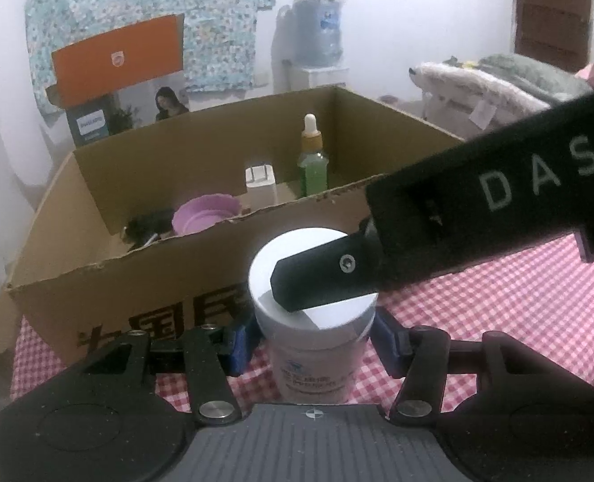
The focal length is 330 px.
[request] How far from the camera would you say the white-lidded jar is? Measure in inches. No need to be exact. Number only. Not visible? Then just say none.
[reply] 4
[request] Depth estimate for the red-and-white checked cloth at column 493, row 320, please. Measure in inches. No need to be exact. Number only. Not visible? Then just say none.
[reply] 9
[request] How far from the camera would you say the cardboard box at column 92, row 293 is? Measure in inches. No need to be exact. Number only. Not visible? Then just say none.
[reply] 6
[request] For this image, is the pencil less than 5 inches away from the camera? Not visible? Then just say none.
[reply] none
